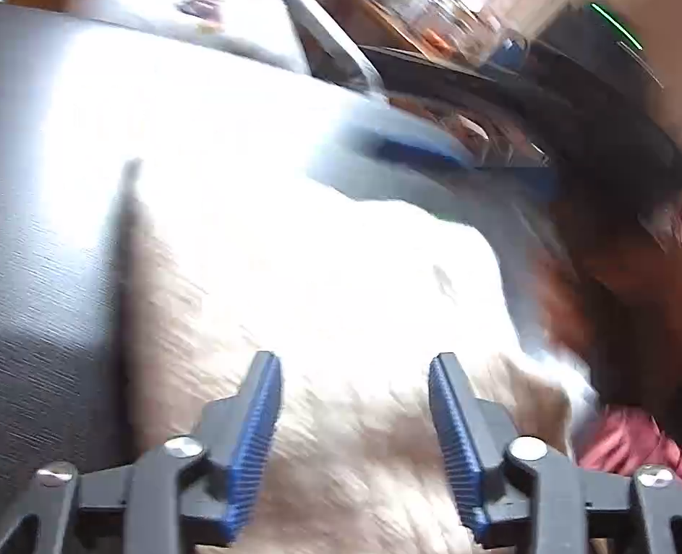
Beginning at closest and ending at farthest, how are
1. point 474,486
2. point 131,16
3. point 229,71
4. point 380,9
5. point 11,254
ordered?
point 474,486, point 11,254, point 229,71, point 131,16, point 380,9

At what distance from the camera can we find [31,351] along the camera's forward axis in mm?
179

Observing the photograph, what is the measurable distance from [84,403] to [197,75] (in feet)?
1.111

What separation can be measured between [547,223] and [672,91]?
2995 millimetres

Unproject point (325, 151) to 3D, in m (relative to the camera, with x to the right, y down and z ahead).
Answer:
(-0.016, -0.129, 0.449)

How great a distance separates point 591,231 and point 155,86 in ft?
1.182

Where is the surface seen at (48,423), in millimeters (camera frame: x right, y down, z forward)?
(-135, 70, 167)

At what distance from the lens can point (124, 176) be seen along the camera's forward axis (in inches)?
10.81

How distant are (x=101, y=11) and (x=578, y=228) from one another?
2.424 feet

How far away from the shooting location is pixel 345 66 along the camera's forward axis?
31.89 inches

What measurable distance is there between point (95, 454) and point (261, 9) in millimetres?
865

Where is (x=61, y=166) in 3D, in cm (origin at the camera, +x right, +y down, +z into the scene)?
(-18.3, -6.8, 24.4)

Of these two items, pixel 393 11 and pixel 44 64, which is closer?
pixel 44 64

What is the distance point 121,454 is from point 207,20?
744 millimetres

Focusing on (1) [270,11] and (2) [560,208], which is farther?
(1) [270,11]

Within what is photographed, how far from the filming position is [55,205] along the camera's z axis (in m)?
0.227

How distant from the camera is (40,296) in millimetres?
195

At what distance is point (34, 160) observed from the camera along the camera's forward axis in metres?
0.232

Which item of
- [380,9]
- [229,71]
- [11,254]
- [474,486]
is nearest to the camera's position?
[474,486]

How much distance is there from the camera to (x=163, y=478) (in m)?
0.068

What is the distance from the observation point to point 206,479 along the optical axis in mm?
73

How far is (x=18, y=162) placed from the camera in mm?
223

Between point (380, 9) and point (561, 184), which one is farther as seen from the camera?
point (380, 9)
